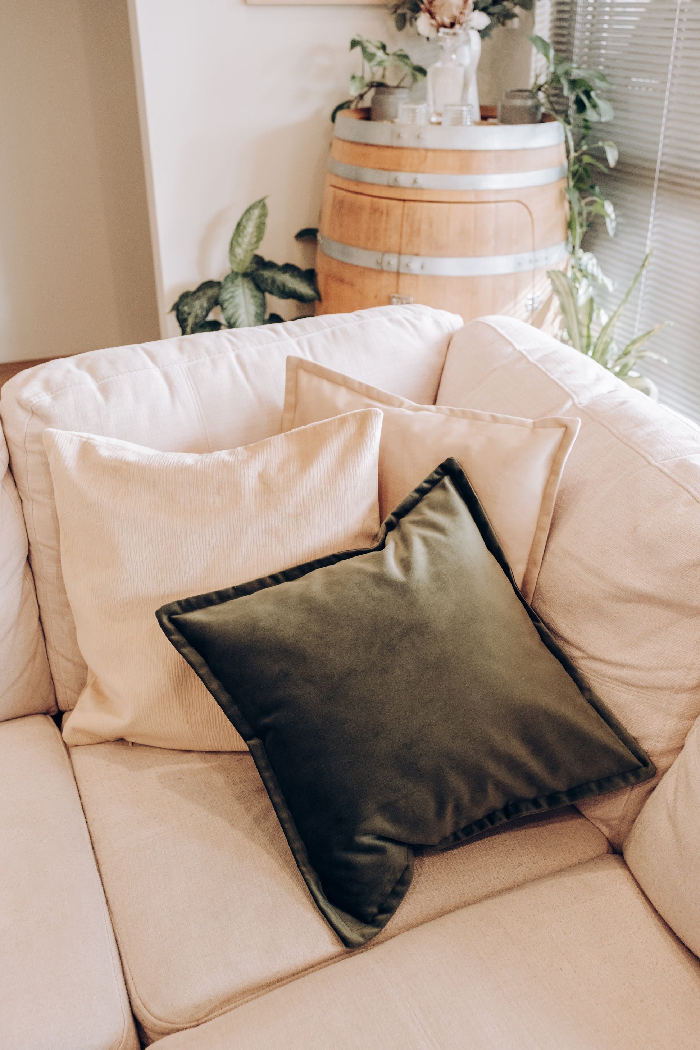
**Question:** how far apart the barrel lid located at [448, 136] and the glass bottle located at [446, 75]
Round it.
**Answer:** 1 ft

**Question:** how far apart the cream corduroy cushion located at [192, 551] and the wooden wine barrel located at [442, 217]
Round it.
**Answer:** 4 ft

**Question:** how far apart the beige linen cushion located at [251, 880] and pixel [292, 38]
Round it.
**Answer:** 8 ft

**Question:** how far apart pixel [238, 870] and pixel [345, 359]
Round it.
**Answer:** 3 ft

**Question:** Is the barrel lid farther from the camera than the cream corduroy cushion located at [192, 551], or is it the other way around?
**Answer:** the barrel lid

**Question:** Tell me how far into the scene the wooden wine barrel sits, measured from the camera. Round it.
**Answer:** 9 ft

